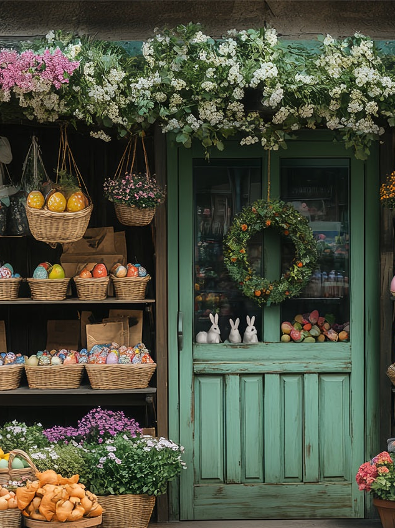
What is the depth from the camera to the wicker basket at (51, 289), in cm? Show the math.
Edges: (27, 281), (69, 281)
True size across the line of sight: about 33.2 cm
Size in the image = 69 - 27 = 42 px
Focal length: about 870 px
Depth = focal length * true size / size in the image = 870 * 33.2 / 42 = 687.7 cm
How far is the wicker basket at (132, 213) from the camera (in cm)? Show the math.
Edges: (114, 207), (155, 213)
True size across the line of sight: about 31.6 cm
Size in the image = sqrt((155 - 114)^2 + (213 - 207)^2) = 41 px
Depth = focal length * true size / size in the image = 870 * 31.6 / 41 = 670.5 cm
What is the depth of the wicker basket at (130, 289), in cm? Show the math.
Edges: (110, 277), (150, 276)
True size across the line of sight: about 31.2 cm
Size in the image = sqrt((150 - 110)^2 + (277 - 276)^2) = 40 px
Depth = focal length * true size / size in the image = 870 * 31.2 / 40 = 678.6 cm
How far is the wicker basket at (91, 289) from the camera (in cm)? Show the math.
Edges: (72, 279), (109, 279)
True size across the line of sight: about 28.6 cm
Size in the image = 109 - 72 = 37 px
Depth = focal length * true size / size in the image = 870 * 28.6 / 37 = 672.5 cm
